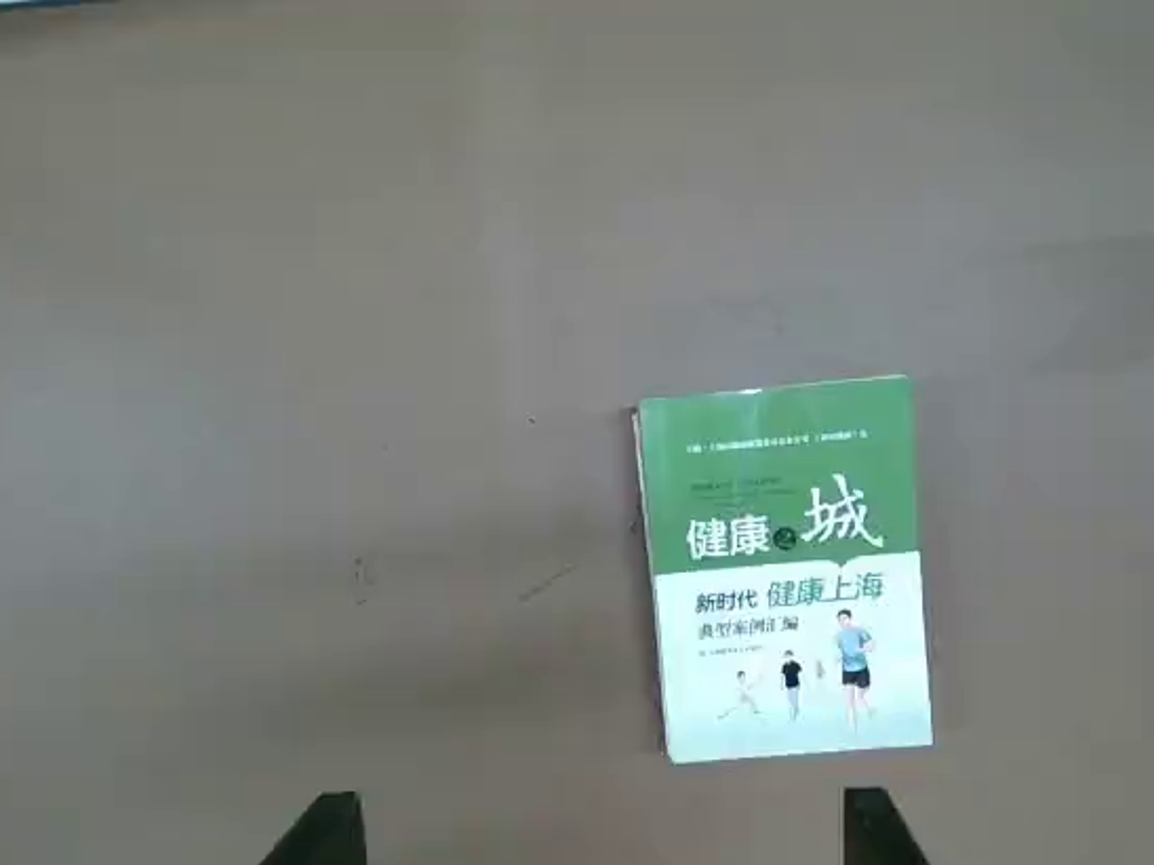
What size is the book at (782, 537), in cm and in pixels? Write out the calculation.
True size ≈ 23.6 cm
Edges: (771, 391), (800, 751)
Size in the image = √((800 - 771)² + (751 - 391)²) = 361 px
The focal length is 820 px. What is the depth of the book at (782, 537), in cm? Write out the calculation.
Depth = focal length × true size / size in the image = 820 × 23.6 / 361 = 53.6 cm
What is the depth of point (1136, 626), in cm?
57.1
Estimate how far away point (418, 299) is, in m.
0.553
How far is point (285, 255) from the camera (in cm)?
55.1
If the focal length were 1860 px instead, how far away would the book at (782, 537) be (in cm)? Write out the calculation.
Depth = focal length × true size / size in the image = 1860 × 23.6 / 361 = 121.6 cm
